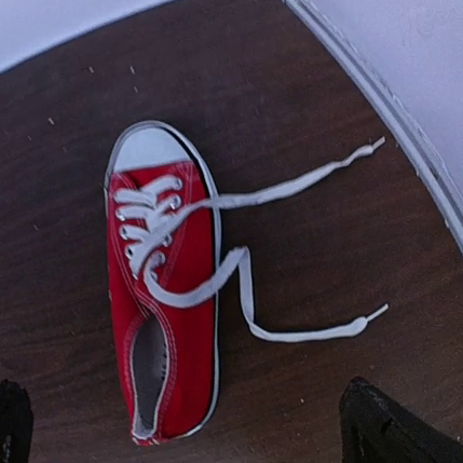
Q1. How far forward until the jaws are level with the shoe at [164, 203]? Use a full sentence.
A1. The along-axis distance from the fingertips to the shoe at [164, 203] works out to 18.5cm.

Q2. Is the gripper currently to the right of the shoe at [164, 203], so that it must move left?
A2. yes

